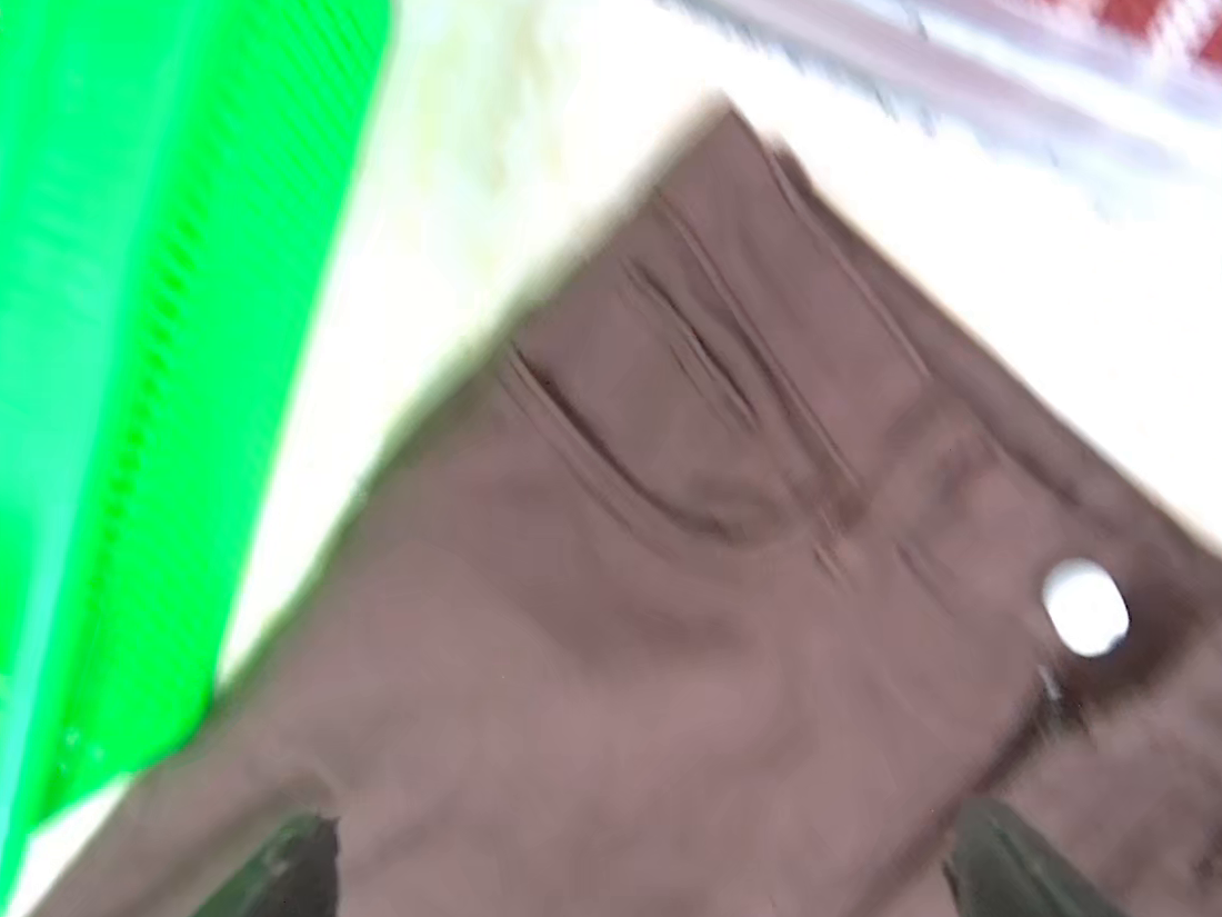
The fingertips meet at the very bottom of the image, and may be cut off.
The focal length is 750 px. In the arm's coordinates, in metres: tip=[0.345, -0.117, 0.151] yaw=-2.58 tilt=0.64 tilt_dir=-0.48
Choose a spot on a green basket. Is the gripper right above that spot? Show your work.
Green basket: at (23, 22)
Going straight down, the gripper lands at: (805, 674)
Gap right in the image ~ -0.344 m
Gap up in the image ~ 0.249 m
Image right, in the arm's axes = (cos(yaw), sin(yaw)) = (cos(-2.58), sin(-2.58)) = (-0.846, -0.533)
Image up, in the arm's axes = (-sin(yaw), cos(yaw)) = (0.533, -0.846)
Move = gap right * image right + gap up * image up = -0.344 * (-0.846, -0.533) + 0.249 * (0.533, -0.846) = (0.424, -0.027) m
New position = tip + move = (0.345, -0.117) + (0.424, -0.027) = (0.769, -0.144) m
Length of the move = sqrt(0.424**2 + (-0.027)**2) = 0.425 m
Lined up (within 0.02 m)? 0.425 >= 0.02, so no
